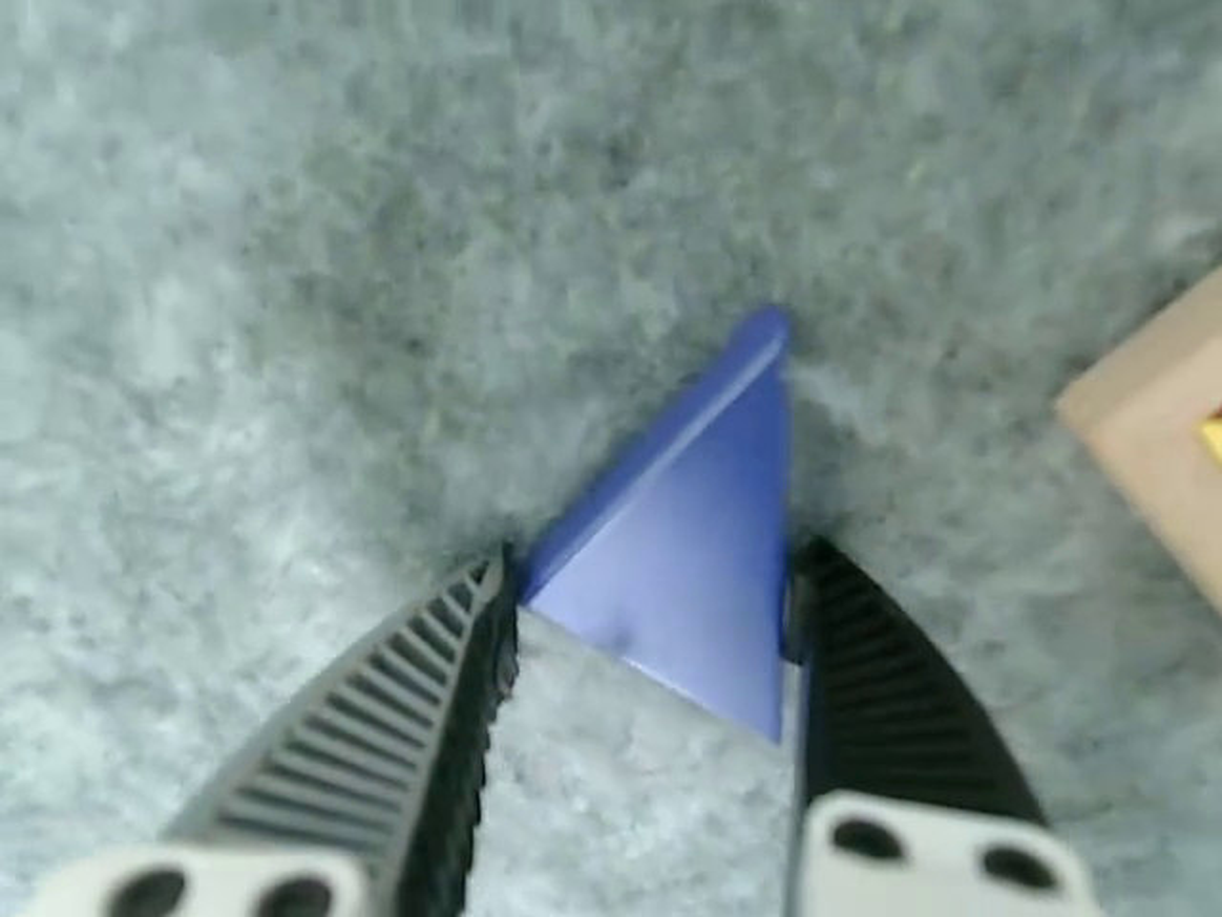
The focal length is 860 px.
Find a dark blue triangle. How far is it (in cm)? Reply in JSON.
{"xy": [697, 537], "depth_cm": 11.1}
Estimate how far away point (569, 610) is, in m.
0.12
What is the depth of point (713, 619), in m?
0.12
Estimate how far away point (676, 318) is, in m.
0.10
